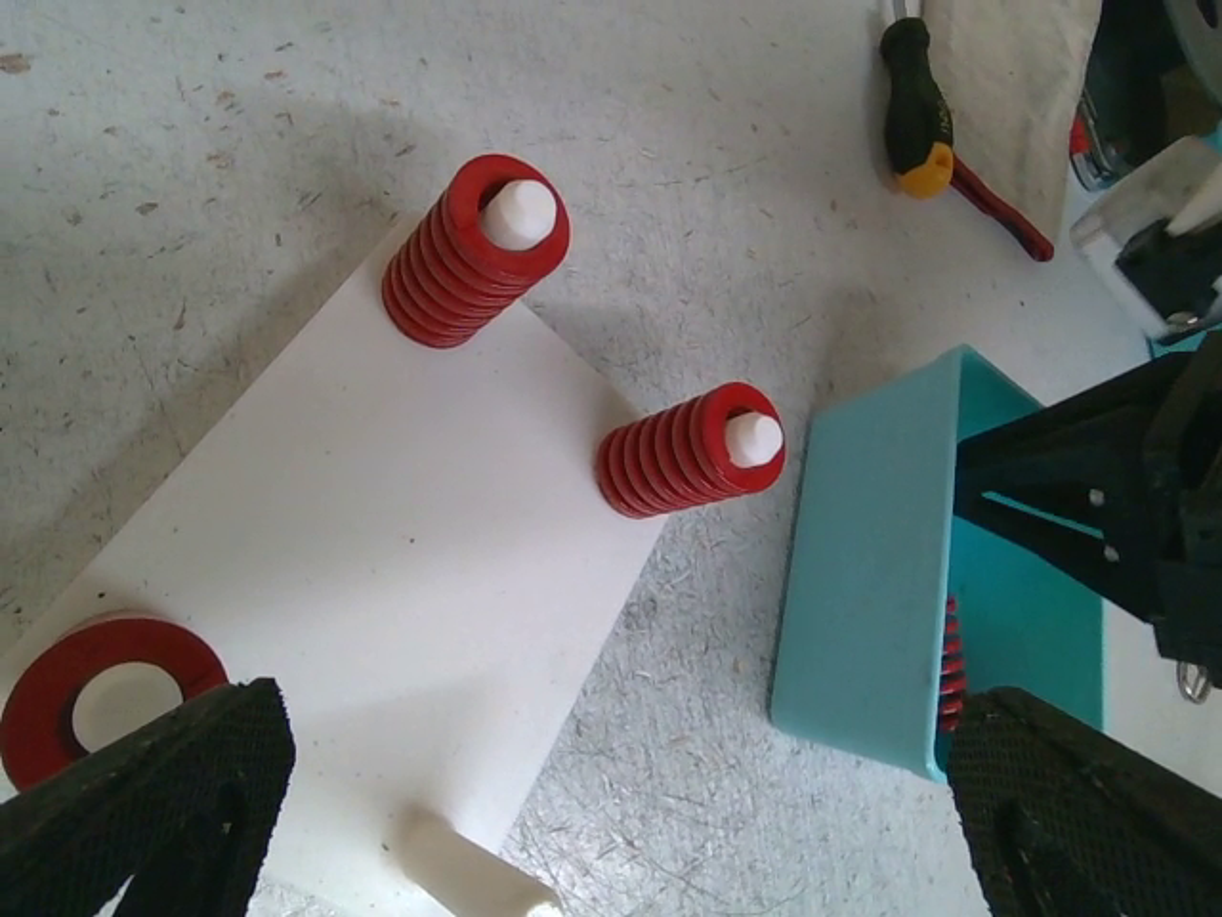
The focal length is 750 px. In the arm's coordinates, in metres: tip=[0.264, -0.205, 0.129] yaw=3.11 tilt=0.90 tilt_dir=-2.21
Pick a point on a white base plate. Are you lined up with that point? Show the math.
White base plate: pixel (388, 535)
Going straight down, the gripper lands at: (369, 694)
Error right in the picture ≈ 0.001 m
Error up in the picture ≈ 0.039 m
Picture right, in the arm's axes = (cos(yaw), sin(yaw)) = (cos(3.11), sin(3.11)) = (-1.000, 0.032)
Picture up, in the arm's axes = (-sin(yaw), cos(yaw)) = (-0.032, -1.000)
Move = error right × picture right + error up × picture up = 0.001 × (-1.000, 0.032) + 0.039 × (-0.032, -1.000) = (-0.002, -0.039) m
Target = tip + move = (0.264, -0.205) + (-0.002, -0.039) = (0.262, -0.244) m
Distance to move = √((-0.002)² + (-0.039)²) = 0.039 m
Lined up (within 0.02 m)? 0.039 ≥ 0.02, so no
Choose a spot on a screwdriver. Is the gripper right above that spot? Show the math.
Screwdriver: pixel (919, 132)
Going straight down, the gripper lands at: (369, 694)
Error right in the picture ≈ 0.243 m
Error up in the picture ≈ 0.261 m
Picture right, in the arm's axes = (cos(yaw), sin(yaw)) = (cos(3.11), sin(3.11)) = (-1.000, 0.032)
Picture up, in the arm's axes = (-sin(yaw), cos(yaw)) = (-0.032, -1.000)
Move = error right × picture right + error up × picture up = 0.243 × (-1.000, 0.032) + 0.261 × (-0.032, -1.000) = (-0.251, -0.253) m
Target = tip + move = (0.264, -0.205) + (-0.251, -0.253) = (0.013, -0.458) m
Distance to move = √((-0.251)² + (-0.253)²) = 0.356 m
Lined up (within 0.02 m)? 0.356 ≥ 0.02, so no
